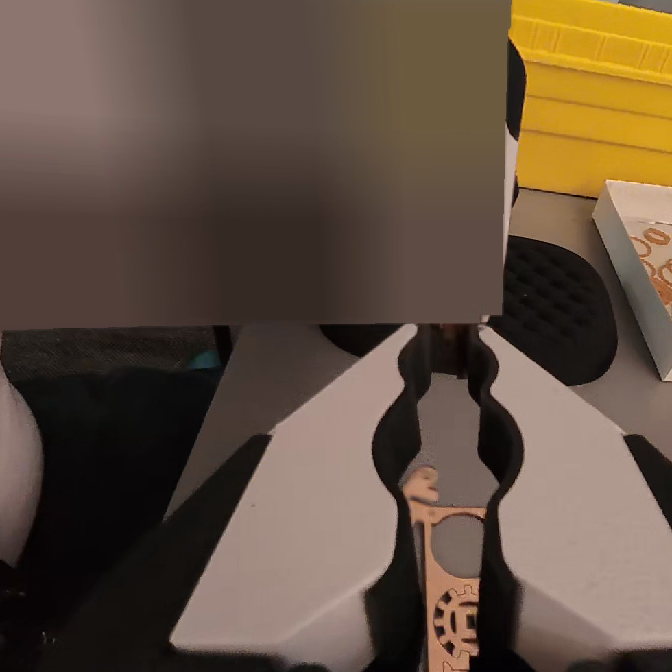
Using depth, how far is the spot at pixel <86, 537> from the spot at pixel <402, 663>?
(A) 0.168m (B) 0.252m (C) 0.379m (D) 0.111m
B
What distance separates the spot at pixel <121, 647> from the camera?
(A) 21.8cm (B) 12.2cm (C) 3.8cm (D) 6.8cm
D
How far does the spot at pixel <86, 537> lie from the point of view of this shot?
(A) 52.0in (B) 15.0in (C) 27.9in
B
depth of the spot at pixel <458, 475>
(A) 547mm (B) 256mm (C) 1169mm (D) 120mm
B
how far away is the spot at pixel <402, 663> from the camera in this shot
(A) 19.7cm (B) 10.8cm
A
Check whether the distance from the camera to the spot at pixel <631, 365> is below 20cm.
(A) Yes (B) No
B
